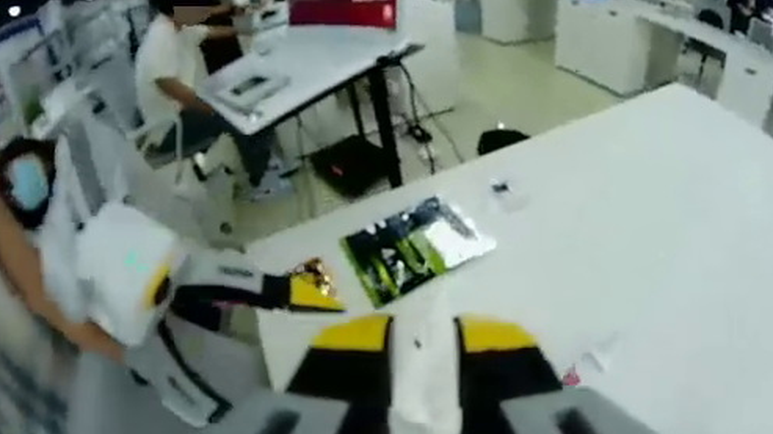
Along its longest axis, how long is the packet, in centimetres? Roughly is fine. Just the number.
15
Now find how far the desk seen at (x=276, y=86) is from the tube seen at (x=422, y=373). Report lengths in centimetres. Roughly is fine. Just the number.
36
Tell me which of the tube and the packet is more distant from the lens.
packet
